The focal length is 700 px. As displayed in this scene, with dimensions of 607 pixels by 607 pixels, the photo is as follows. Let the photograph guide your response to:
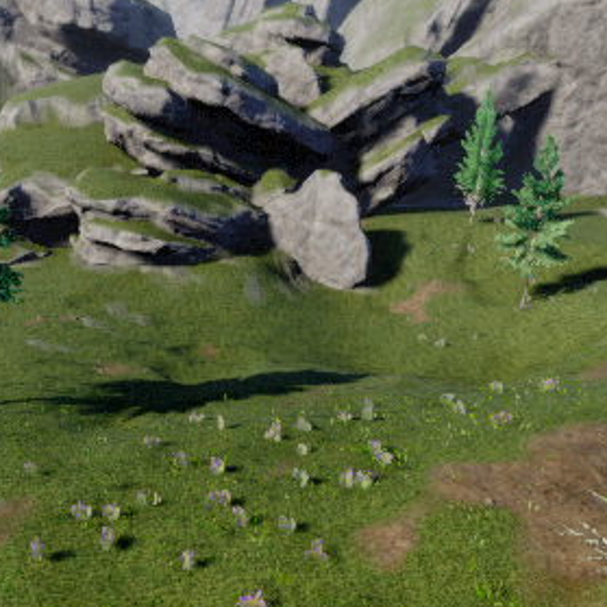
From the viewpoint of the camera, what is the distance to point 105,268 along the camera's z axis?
50.1 meters

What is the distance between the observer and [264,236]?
58169 mm

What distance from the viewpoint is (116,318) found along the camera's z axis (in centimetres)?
4289

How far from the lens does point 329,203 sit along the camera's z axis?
55835 mm

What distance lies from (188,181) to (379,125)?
60.2ft

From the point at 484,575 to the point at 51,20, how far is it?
69170 millimetres

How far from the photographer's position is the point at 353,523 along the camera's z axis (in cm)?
1986

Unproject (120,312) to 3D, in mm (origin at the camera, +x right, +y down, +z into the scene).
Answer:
(-12023, 561, 43920)

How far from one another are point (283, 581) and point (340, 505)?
419cm

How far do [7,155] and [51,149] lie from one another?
371cm

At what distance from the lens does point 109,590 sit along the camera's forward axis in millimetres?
17071

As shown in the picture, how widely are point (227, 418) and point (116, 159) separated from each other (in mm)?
35497

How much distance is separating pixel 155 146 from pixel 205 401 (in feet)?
96.3

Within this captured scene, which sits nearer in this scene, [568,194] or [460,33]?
[568,194]

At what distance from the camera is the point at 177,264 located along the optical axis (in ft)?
169

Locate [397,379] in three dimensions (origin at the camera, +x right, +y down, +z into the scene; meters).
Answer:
(4.46, 4.04, 37.44)

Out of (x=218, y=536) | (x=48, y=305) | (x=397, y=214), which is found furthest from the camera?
(x=397, y=214)

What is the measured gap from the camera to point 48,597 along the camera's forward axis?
16.6 meters

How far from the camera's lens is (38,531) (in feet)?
62.6

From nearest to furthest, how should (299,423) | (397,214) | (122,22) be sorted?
(299,423)
(397,214)
(122,22)

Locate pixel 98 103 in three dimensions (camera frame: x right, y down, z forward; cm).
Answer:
(-1939, -1865, 6416)

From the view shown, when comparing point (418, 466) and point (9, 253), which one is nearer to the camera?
point (418, 466)

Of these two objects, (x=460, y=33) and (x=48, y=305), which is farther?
(x=460, y=33)
